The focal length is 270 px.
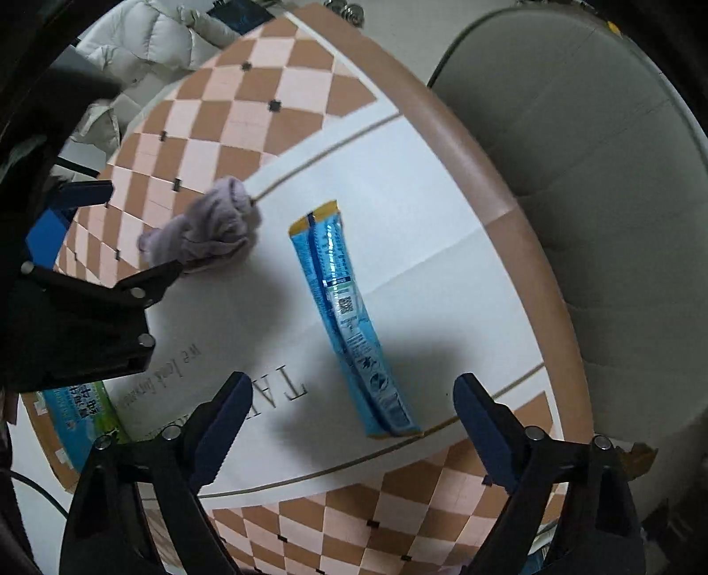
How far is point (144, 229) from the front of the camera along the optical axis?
21.2cm

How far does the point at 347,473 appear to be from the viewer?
19.6 centimetres

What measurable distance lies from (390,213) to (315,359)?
115 millimetres

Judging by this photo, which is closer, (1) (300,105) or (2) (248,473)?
(1) (300,105)

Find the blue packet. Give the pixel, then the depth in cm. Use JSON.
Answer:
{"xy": [350, 319], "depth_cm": 16.9}

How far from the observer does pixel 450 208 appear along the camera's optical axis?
0.169 meters

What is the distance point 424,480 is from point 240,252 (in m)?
0.239

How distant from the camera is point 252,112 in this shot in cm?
18.6

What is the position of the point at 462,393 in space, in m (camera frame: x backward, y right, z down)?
(-0.097, 0.043, 0.037)

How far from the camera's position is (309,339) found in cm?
19.2

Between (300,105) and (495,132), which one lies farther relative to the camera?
(300,105)

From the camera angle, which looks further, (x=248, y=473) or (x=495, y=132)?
(x=248, y=473)

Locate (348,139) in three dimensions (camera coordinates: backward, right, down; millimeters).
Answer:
(-176, -3, -118)

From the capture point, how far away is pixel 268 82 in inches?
7.13

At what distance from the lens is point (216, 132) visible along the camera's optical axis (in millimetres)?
192

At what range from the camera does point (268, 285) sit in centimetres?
19.4

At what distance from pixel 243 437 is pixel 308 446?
0.064 metres

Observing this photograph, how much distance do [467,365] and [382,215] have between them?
0.119 metres
